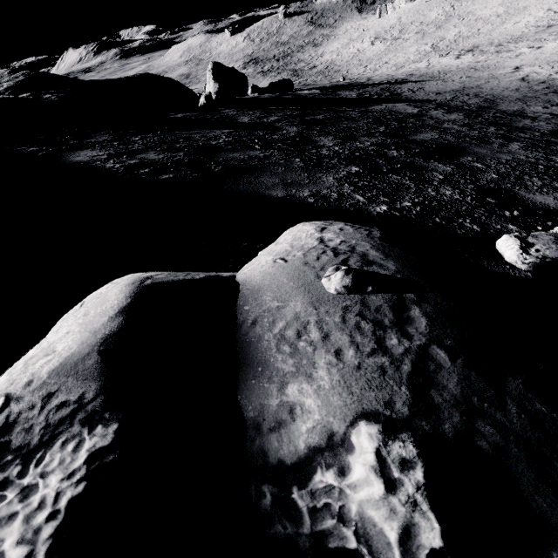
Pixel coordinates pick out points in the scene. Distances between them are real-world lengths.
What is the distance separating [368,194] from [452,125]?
6.83 m

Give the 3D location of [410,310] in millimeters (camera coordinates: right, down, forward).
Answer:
(378, 92, 805)

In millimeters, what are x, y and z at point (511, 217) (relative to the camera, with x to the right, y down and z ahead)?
(2126, -562, 2553)

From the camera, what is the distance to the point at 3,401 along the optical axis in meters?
0.64

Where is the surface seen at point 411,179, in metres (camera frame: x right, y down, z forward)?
(1.68, -1.26, 3.52)

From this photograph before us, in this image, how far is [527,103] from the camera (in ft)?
35.9

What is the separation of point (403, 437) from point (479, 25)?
5966 cm

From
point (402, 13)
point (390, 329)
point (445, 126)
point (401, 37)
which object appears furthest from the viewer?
point (402, 13)

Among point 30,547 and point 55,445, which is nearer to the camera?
point 30,547

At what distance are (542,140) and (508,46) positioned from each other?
3331cm

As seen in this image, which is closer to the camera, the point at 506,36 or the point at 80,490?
the point at 80,490

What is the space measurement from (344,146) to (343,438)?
5504mm

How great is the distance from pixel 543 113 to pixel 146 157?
1243 cm

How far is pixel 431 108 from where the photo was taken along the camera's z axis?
11.0 m

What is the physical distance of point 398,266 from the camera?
102cm

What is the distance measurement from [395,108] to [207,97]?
7546 millimetres

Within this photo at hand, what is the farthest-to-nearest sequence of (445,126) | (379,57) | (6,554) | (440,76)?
(379,57) → (440,76) → (445,126) → (6,554)

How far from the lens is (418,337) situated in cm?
72

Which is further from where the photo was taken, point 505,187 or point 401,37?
point 401,37

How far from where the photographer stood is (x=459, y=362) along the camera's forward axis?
0.65m

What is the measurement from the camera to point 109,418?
589mm

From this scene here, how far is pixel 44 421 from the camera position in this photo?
60cm

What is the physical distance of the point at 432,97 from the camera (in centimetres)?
1390
